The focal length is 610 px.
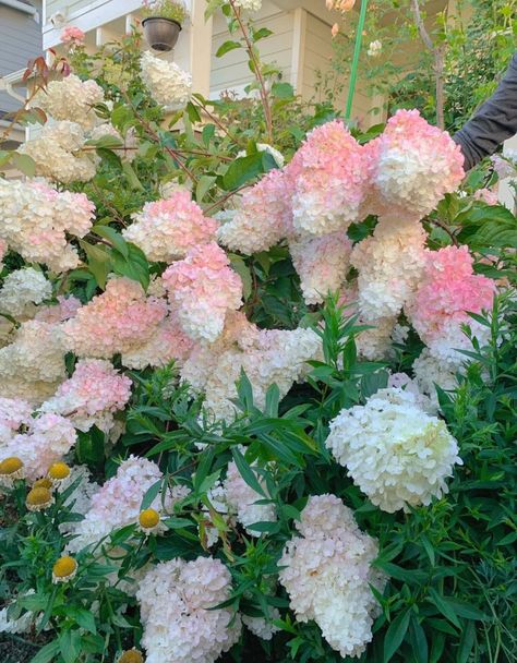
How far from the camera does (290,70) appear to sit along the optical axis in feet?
20.6

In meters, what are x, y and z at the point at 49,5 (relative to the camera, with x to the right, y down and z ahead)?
(-2.55, -3.98, 7.41)

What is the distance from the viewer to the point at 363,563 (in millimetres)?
913

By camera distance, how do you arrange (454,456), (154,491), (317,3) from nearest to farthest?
(454,456)
(154,491)
(317,3)

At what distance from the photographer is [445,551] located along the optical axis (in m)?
0.88

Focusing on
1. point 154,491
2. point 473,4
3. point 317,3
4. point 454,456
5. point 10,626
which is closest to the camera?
point 454,456

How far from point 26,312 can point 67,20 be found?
6283 mm

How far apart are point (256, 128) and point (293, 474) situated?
2.01 m

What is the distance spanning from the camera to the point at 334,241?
1188 millimetres

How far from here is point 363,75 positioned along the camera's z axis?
5.25m

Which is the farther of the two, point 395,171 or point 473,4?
point 473,4

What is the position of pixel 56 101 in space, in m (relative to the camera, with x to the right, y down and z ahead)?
(-0.60, -0.68, 1.79)

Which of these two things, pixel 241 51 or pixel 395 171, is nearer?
pixel 395 171

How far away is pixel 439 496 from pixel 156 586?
1.68 ft

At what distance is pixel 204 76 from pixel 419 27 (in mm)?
2617

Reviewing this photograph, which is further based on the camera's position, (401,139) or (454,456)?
(401,139)

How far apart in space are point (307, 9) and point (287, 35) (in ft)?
1.02

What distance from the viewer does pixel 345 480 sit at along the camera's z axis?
1.01 meters

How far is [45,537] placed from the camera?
1076 mm

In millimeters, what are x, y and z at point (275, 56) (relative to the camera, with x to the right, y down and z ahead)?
(180, -2932, 6461)

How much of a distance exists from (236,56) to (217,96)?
69cm

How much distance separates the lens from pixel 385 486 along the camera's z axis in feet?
2.59

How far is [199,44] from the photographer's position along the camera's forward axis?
538 cm
